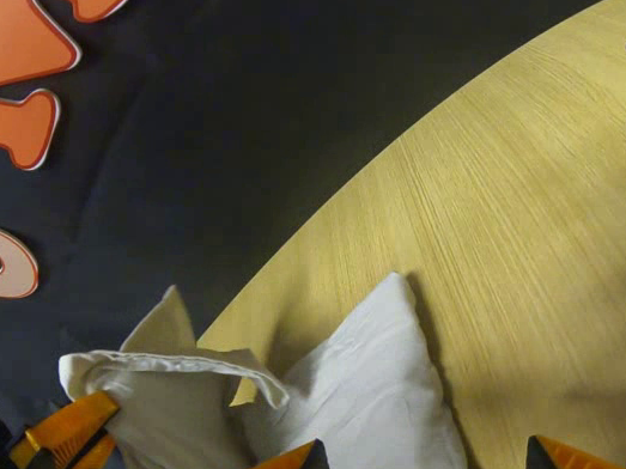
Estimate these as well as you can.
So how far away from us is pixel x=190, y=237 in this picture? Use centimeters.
Somewhere near 58.5cm.
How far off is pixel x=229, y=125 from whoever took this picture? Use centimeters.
Its depth is about 43.3cm.
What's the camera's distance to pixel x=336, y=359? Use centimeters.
That's 36.5cm.
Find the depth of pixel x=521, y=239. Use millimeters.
Looks like 273mm.
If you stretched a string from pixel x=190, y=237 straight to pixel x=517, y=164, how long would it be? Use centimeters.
47.1cm or so.
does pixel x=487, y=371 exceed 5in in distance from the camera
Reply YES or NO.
YES.
